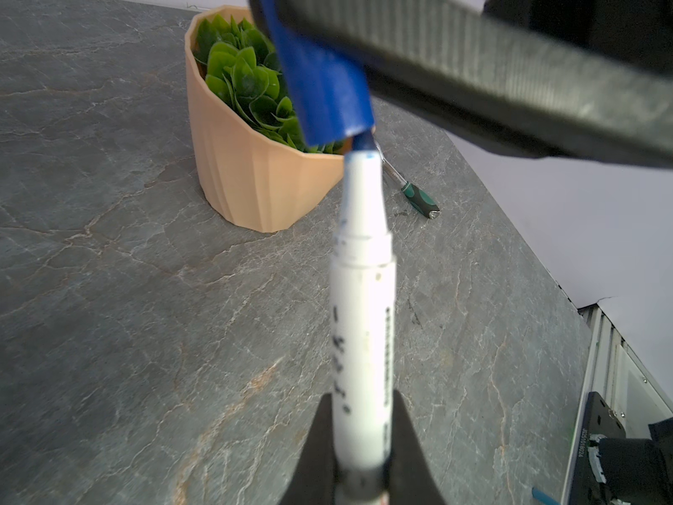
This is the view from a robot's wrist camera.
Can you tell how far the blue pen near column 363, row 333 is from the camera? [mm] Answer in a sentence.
Looking through the camera, the blue pen near column 363, row 333 is about 53mm away.

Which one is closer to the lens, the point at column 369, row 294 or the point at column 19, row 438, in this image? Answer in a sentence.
Depth-wise, of the point at column 369, row 294 and the point at column 19, row 438, the nearer is the point at column 369, row 294.

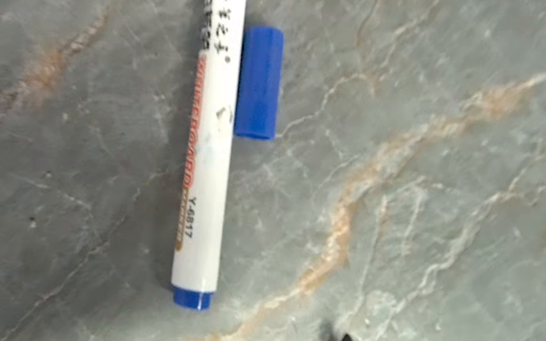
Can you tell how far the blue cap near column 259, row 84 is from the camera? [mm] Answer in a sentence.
Looking through the camera, the blue cap near column 259, row 84 is about 154mm away.

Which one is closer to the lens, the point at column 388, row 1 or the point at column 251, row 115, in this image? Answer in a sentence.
Depth-wise, of the point at column 388, row 1 and the point at column 251, row 115, the nearer is the point at column 251, row 115.

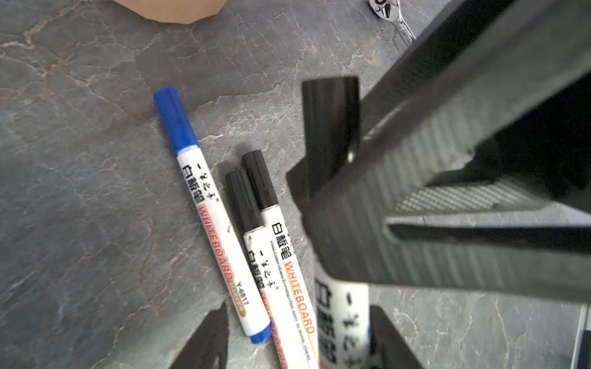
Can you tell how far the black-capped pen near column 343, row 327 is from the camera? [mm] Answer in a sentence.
Looking through the camera, the black-capped pen near column 343, row 327 is about 74mm away.

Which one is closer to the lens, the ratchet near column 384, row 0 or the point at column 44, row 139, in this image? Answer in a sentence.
Depth-wise, of the ratchet near column 384, row 0 and the point at column 44, row 139, the nearer is the point at column 44, row 139.

